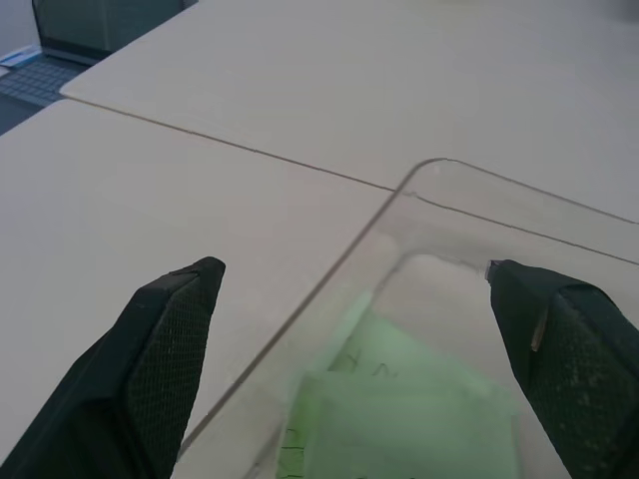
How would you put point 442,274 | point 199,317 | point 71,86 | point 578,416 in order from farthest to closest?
point 71,86
point 442,274
point 199,317
point 578,416

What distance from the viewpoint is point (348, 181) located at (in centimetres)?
23.1

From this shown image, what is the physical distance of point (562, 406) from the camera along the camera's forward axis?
0.226 ft

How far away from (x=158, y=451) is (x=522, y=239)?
0.632ft

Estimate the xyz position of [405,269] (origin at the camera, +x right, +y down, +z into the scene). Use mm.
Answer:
(41, 13, 191)

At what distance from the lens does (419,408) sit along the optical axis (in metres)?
0.142

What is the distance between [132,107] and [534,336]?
329 millimetres

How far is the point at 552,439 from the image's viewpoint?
7.2cm

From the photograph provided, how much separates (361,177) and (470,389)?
13.1 cm

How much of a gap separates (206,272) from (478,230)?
15.9cm

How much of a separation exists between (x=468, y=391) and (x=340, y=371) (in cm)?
5.0

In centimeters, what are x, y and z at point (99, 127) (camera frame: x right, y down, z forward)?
(-16.8, -8.9, 29.5)

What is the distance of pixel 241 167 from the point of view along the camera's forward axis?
0.822ft

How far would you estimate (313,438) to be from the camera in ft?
0.422

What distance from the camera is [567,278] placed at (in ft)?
0.251

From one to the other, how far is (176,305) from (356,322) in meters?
0.105

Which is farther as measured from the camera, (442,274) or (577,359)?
(442,274)

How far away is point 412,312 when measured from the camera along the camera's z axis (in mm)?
174

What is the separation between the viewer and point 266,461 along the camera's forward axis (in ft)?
0.419

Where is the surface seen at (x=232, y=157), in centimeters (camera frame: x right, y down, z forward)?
(-5.8, -5.7, 25.8)

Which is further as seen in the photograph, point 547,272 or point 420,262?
point 420,262

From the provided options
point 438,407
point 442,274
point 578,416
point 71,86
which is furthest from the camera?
point 71,86

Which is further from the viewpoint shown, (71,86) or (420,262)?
(71,86)
